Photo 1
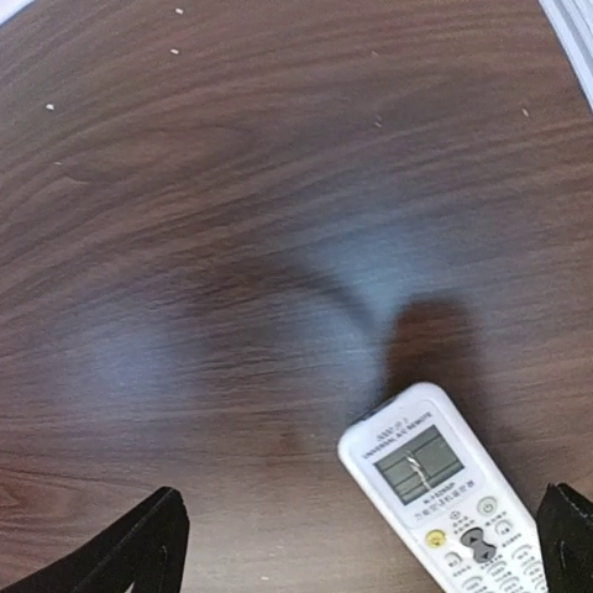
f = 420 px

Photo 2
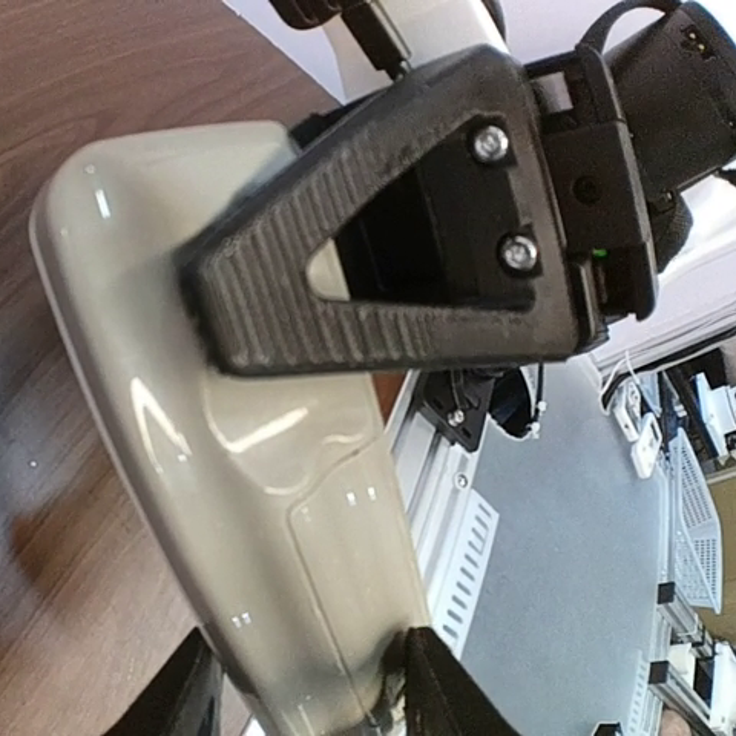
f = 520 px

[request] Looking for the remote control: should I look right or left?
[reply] left
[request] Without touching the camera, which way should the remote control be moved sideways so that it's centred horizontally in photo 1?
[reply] left
